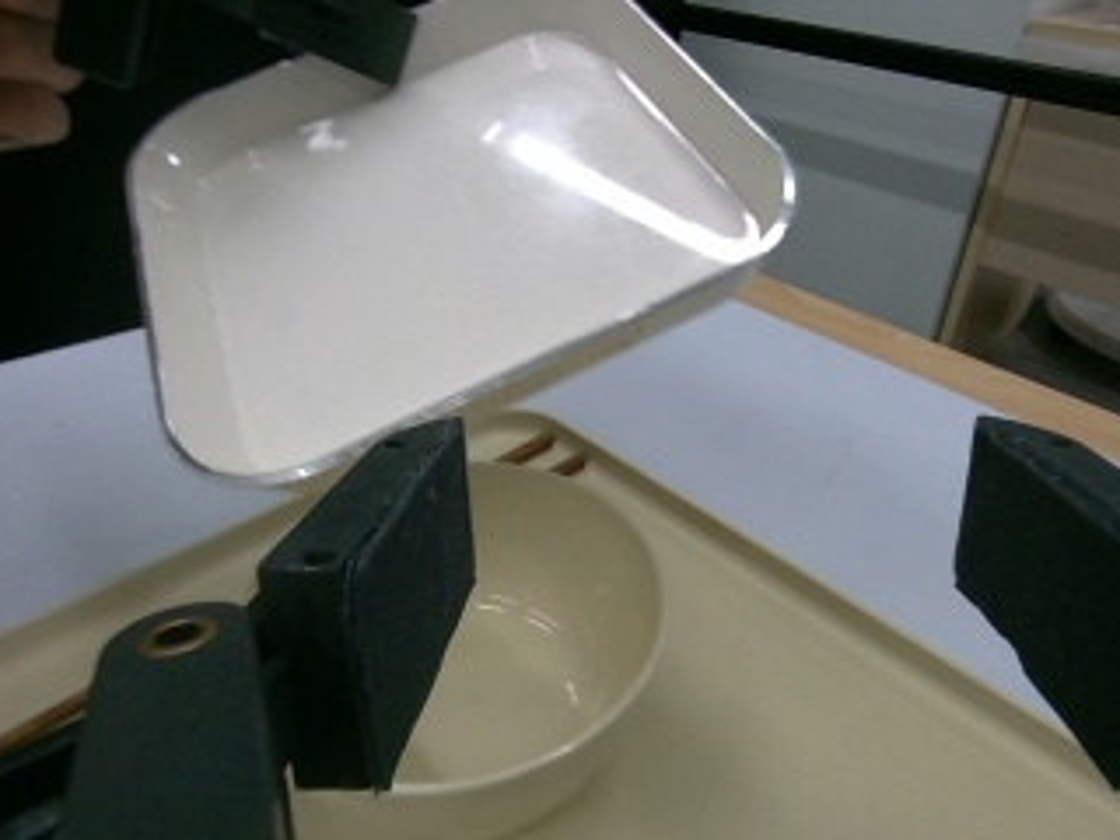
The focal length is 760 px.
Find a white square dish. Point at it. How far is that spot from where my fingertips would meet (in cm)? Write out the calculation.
Where the fingertips would meet: pixel (713, 463), depth ≈ 11.2 cm
White square dish: pixel (428, 236), depth ≈ 20.9 cm
Ahead = object depth − fingertip depth = 20.9 − 11.2 = 9.7 cm
Right of the fingertips ≈ -7.1 cm
Down from the fingertips ≈ -5.7 cm
Distance = √(ahead² + right² + down²) = √(9.7² + (-7.1)² + (-5.7)²) = 13.3 cm
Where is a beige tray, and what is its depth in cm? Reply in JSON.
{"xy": [810, 733], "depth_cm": 26.0}
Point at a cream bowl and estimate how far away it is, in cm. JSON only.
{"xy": [547, 663], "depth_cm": 27.6}
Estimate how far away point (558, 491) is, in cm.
26.2
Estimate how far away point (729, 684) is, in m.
0.274
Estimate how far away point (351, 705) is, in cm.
6.6
